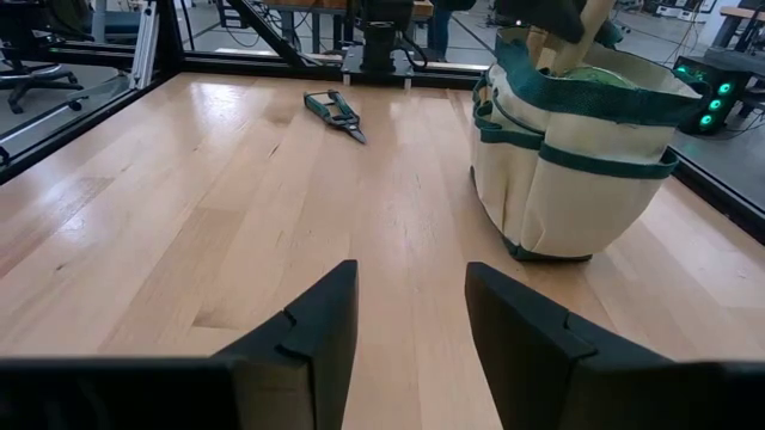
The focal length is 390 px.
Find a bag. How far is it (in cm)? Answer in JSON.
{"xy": [571, 159], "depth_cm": 24.6}
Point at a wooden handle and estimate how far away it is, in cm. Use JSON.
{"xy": [591, 19], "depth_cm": 28.1}
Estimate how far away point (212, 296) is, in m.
0.27
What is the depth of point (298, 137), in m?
0.48
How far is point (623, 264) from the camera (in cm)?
32.3
